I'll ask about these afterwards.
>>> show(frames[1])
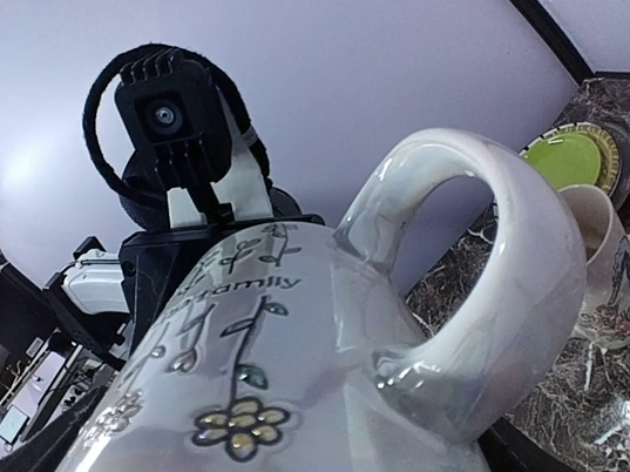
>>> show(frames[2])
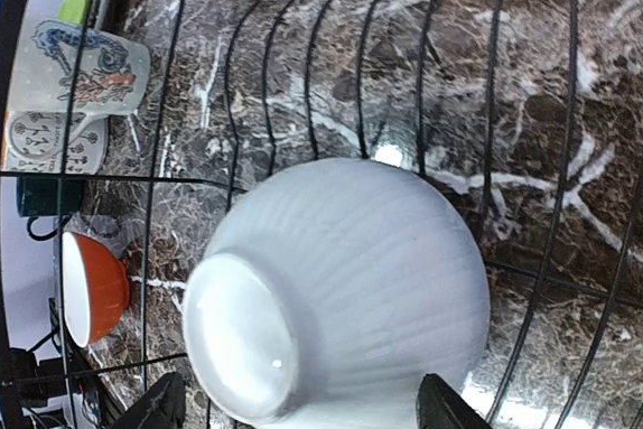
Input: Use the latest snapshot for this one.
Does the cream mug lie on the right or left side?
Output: left
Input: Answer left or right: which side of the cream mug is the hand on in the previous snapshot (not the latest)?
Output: left
